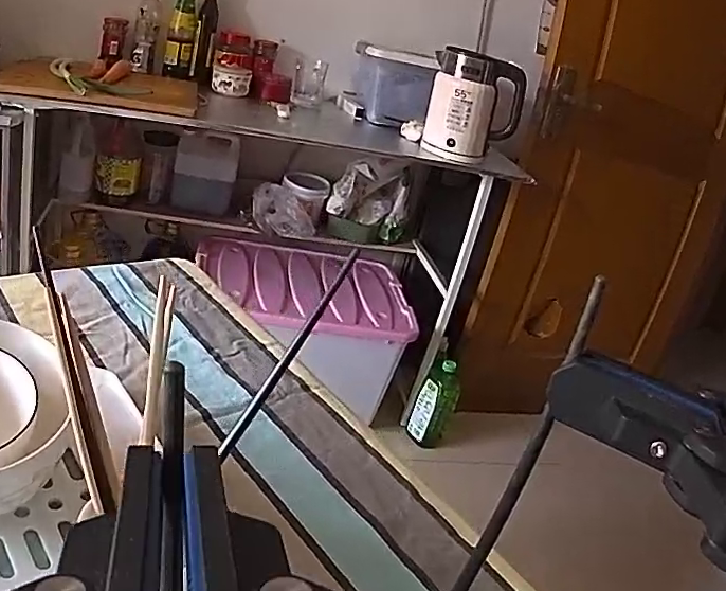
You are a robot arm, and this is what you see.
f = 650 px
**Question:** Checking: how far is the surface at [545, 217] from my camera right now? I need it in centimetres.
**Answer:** 163.4 centimetres.

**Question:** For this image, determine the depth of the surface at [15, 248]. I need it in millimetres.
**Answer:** 1276 millimetres.

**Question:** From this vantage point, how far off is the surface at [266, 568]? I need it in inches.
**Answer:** 3.5 inches.

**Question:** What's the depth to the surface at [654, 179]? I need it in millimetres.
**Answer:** 1675 millimetres.

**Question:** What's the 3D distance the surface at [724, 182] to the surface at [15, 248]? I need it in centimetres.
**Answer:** 195.4 centimetres.

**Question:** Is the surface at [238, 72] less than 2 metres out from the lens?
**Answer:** Yes.

